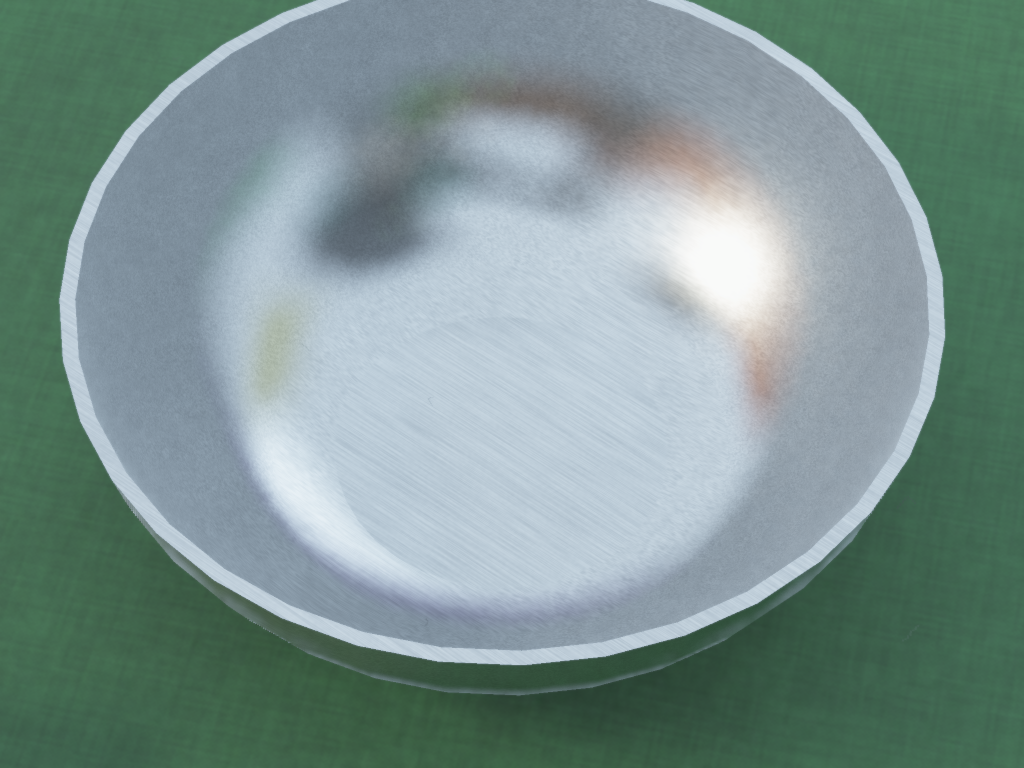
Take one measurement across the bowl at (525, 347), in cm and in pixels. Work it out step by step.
True size ≈ 16.8 cm
Edge pixels: (62, 347), (942, 347)
Apparent size = 942 - 62 = 880 px
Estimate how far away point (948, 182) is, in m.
0.701
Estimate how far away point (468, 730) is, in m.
0.616
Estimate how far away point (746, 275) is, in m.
0.661
